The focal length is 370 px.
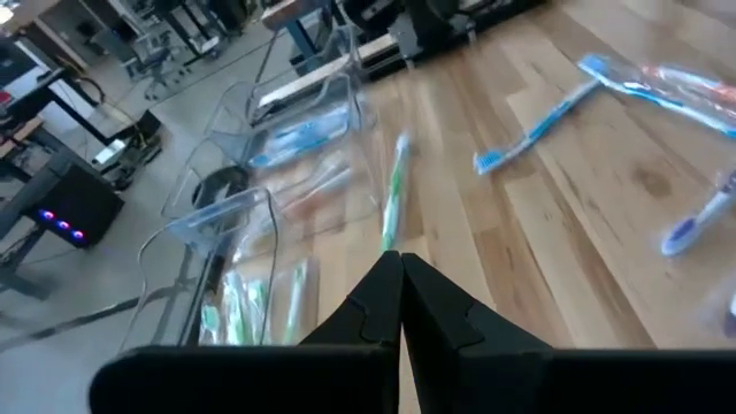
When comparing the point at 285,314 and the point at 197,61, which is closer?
the point at 285,314

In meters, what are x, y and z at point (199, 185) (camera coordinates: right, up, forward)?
(-0.248, 0.036, 0.539)

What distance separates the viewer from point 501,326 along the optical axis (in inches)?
2.54

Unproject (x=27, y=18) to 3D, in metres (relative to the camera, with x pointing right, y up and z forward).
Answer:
(-4.055, 2.260, 4.363)

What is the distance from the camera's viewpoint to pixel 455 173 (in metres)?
0.414

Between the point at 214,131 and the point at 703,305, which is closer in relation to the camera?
the point at 703,305

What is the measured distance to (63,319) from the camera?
2.500 m

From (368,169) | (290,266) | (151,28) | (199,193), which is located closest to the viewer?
(290,266)

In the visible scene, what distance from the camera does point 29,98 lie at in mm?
3263

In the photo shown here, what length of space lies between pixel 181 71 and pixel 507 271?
6061 mm

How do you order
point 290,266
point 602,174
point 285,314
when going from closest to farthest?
1. point 602,174
2. point 285,314
3. point 290,266

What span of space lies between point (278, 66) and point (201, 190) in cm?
373.1

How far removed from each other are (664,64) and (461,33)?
29.7cm

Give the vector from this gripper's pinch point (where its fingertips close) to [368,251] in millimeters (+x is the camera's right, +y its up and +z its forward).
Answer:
(-12, -24, 285)

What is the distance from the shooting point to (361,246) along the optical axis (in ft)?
1.323

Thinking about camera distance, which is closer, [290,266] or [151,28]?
[290,266]

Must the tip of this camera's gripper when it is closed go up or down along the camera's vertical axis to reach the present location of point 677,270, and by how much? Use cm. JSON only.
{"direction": "down", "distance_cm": 2.2}

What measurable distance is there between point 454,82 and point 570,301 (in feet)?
1.214

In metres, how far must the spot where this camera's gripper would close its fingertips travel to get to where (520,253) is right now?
0.237

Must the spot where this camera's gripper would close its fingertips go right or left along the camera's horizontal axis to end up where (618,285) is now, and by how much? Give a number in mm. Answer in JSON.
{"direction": "right", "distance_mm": 167}

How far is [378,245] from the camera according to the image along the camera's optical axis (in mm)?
393

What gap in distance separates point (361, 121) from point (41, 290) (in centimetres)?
361.0

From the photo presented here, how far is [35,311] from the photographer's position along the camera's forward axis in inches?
108.40

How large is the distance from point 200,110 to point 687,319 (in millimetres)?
4577

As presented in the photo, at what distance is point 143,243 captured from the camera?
272.3 centimetres

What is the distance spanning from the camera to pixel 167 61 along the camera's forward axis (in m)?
5.316

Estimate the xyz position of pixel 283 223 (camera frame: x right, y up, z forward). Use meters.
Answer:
(-0.116, -0.018, 0.496)
